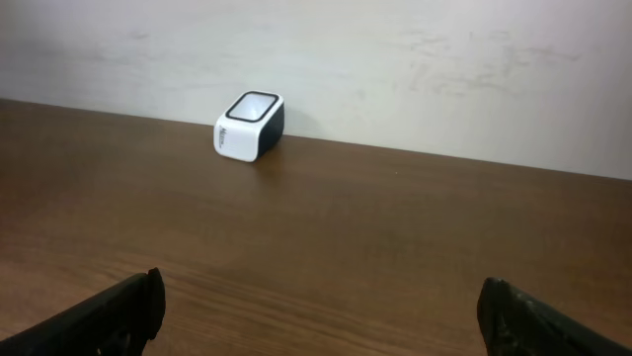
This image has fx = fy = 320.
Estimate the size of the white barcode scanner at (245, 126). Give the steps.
Real span: about 12.6 cm
Endpoints: (214, 126), (283, 126)
Span in pixels = 283 - 214 = 69 px
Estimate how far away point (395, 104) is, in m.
0.579
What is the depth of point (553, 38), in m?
0.474
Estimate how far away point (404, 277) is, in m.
0.333
